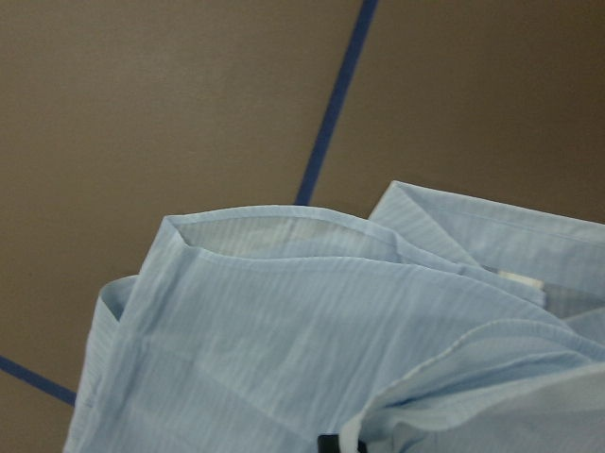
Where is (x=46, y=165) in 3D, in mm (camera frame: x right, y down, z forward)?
(-202, -47, 342)

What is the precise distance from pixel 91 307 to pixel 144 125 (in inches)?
5.57

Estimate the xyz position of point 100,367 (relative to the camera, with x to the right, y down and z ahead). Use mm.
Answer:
(-149, 105, 321)

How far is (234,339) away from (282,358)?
36 mm

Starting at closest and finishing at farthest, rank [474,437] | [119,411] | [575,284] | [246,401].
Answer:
[474,437], [575,284], [246,401], [119,411]

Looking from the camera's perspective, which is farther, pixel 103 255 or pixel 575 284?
pixel 103 255

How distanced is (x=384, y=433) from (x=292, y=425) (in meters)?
0.098

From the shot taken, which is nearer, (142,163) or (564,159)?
(564,159)

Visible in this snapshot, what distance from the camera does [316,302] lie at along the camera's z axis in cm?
28.8

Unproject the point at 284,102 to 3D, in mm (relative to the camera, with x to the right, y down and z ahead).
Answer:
(-14, -85, 303)

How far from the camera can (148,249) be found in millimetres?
319

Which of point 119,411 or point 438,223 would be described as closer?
point 438,223

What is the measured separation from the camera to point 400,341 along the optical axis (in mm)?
276

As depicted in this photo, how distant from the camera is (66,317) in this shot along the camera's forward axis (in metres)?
0.330

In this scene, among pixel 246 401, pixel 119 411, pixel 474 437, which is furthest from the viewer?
pixel 119 411

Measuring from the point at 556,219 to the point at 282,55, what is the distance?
207 millimetres

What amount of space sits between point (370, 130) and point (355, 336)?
0.135 metres

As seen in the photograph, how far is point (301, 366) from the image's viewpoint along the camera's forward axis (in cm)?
28.8

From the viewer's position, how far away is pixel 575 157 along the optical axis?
26.4 cm

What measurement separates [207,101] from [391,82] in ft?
0.429

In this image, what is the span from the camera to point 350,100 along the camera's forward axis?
0.293 m

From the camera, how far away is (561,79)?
26.8cm

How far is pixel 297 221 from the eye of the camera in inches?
11.54
